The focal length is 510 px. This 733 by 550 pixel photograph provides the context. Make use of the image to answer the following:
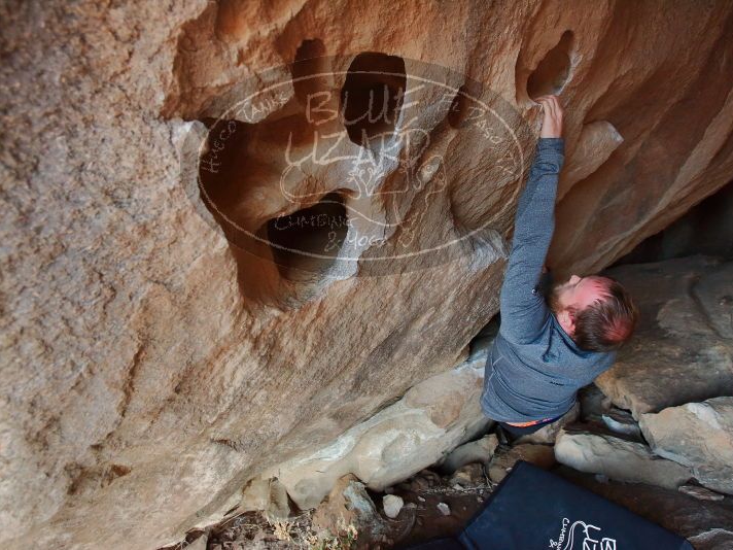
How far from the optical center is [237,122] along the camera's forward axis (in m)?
1.03

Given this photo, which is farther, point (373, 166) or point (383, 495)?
point (383, 495)

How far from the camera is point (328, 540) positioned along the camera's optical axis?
6.84 feet

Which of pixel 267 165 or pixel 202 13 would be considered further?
pixel 267 165

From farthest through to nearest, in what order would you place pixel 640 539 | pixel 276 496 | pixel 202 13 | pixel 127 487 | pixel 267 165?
pixel 276 496 → pixel 640 539 → pixel 127 487 → pixel 267 165 → pixel 202 13

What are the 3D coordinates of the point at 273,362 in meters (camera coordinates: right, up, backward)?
(-0.25, -0.23, -1.34)

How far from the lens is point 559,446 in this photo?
2.33 meters

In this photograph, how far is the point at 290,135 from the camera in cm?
112

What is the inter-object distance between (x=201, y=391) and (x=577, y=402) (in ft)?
6.45

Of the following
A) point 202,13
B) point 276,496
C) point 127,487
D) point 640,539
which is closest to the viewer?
point 202,13

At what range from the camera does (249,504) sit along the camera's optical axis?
7.37ft

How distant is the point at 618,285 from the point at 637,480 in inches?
42.4

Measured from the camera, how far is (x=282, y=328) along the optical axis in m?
1.29

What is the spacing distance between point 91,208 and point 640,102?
1.82 metres

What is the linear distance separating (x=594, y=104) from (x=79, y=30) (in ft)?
4.71

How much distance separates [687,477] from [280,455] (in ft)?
5.33

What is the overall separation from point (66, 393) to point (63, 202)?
1.36 ft

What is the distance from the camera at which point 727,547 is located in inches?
67.7

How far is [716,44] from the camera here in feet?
5.94

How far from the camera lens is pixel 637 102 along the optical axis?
1.82 meters

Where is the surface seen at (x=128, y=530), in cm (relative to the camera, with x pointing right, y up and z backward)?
(-73, -78, -154)

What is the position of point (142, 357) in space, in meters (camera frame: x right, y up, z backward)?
(-0.49, -0.18, -1.09)
